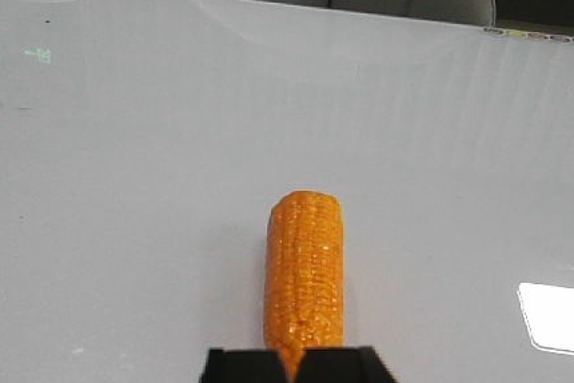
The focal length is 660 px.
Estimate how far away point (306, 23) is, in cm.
79.5
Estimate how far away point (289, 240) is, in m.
0.346
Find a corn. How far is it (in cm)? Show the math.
Position in the image: (306, 268)
Edges: (264, 287), (343, 287)
Apparent size = 343 - 264 = 79 px
True size ≈ 4.0 cm
Distance from the camera = focal length × true size / apparent size = 660 × 4.0 / 79 = 33.4 cm
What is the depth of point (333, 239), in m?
0.351
